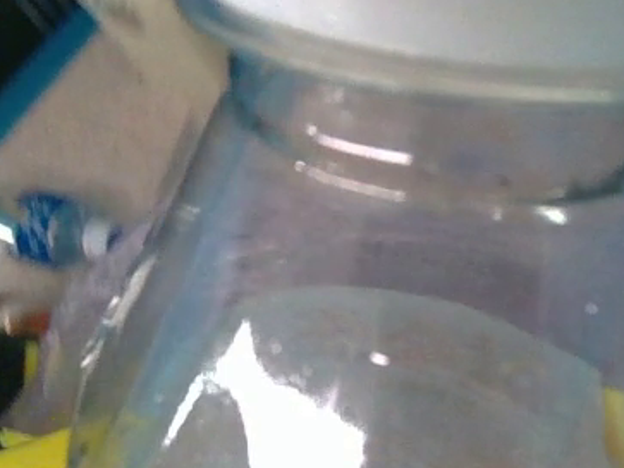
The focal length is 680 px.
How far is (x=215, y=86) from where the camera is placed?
2.008ft

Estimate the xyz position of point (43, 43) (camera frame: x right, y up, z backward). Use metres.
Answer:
(-0.298, 0.213, -0.762)

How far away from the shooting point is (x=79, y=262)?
59.8 cm

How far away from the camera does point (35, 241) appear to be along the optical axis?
56.7 cm

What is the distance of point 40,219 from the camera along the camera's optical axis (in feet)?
1.85

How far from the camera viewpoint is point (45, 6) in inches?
29.36

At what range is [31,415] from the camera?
282 millimetres

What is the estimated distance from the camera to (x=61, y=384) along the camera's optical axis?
0.29 meters

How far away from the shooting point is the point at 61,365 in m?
0.29

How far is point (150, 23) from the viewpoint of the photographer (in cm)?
54.9

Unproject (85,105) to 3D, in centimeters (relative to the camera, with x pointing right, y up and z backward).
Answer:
(-22.7, 13.0, -69.1)
